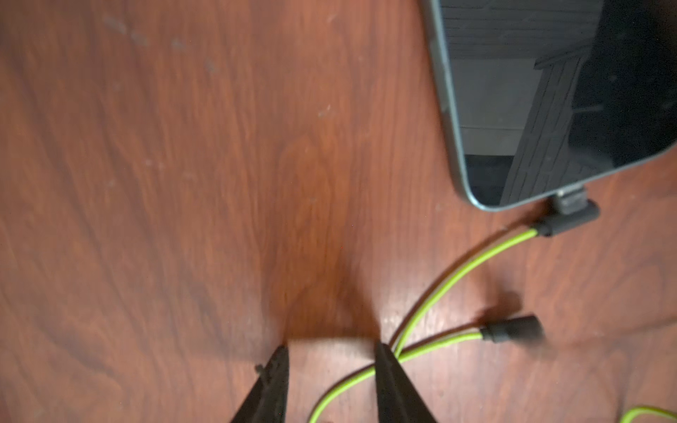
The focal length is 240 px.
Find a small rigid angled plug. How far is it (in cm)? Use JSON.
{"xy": [523, 329], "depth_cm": 9.6}
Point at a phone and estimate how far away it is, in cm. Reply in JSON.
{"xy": [555, 75], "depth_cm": 7.4}
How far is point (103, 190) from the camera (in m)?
0.083
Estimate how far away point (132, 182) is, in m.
0.082
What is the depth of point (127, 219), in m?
0.085
